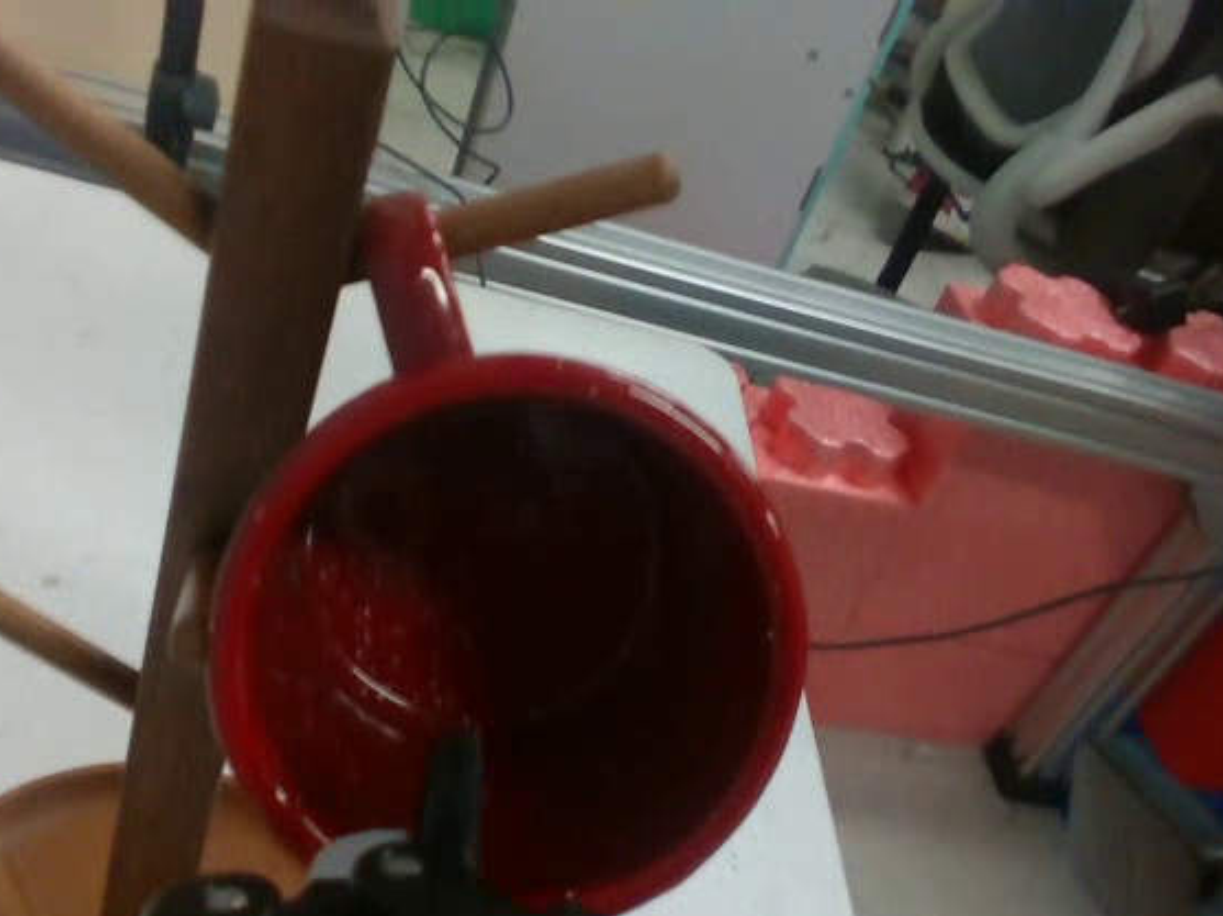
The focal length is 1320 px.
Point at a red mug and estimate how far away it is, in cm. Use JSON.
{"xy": [514, 548], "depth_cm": 29.4}
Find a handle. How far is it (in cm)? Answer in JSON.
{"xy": [402, 247], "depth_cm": 23.5}
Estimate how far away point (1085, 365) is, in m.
1.12
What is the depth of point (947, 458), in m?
1.19
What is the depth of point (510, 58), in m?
1.15
